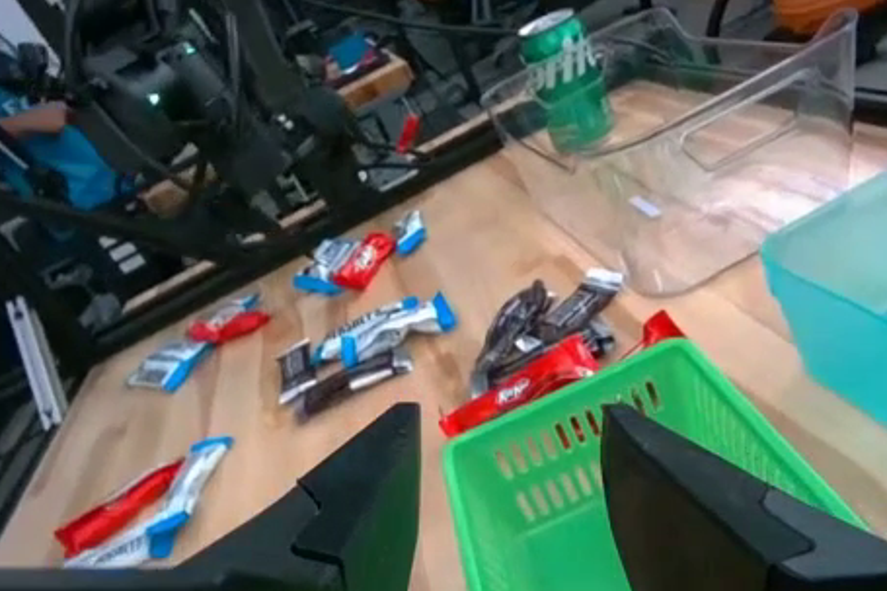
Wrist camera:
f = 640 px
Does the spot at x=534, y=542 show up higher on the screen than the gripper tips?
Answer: no
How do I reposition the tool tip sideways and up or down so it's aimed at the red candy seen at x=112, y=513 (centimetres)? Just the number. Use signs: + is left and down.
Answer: [+25.3, +21.1]
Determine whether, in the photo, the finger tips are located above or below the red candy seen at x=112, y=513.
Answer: above
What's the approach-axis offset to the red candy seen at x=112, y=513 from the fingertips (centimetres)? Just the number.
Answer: 26.2
